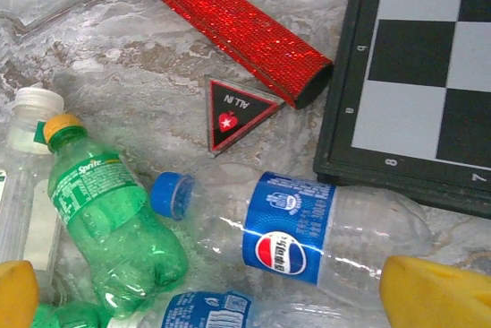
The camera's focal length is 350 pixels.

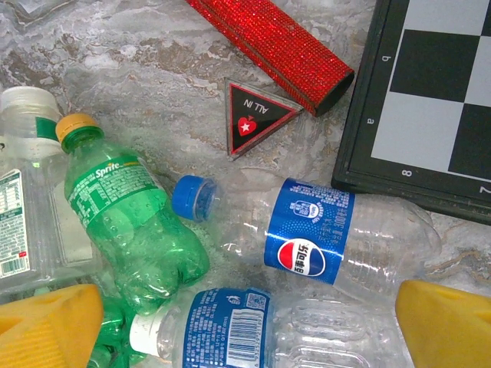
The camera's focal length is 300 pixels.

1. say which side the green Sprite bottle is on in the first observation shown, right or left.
left
